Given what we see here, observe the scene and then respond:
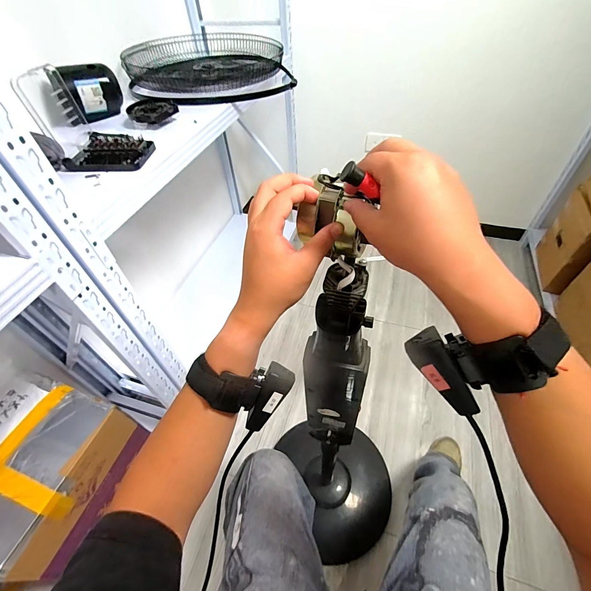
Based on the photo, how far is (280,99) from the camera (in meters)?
1.542

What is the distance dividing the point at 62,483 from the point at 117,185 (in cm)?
64.3

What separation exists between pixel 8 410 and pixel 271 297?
87.5cm

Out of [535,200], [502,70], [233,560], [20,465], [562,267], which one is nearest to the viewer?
[233,560]

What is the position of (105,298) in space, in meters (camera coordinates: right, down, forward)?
(-0.373, 0.005, 0.610)

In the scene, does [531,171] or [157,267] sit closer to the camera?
[157,267]

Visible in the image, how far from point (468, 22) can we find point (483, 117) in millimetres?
408

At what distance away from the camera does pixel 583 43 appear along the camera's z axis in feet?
4.090

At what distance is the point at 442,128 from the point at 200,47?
48.89 inches

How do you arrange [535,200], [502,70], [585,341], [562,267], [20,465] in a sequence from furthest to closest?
[535,200], [502,70], [562,267], [585,341], [20,465]

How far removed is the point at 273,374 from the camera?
12.60 inches

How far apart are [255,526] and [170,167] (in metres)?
0.741

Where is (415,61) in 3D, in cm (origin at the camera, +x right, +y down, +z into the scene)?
(58.5, -113.7, 151.2)

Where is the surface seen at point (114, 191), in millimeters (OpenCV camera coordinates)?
(-352, -202, 606)

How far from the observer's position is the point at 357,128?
173.3 cm

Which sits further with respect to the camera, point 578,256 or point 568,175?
point 568,175

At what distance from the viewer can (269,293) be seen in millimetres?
282

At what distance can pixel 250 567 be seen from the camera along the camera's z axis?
494mm

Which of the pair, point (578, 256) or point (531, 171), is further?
point (531, 171)

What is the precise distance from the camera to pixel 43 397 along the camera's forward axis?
774mm

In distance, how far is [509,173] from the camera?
1.650 m

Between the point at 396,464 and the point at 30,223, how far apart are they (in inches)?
46.27

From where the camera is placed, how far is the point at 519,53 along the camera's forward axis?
4.495 feet
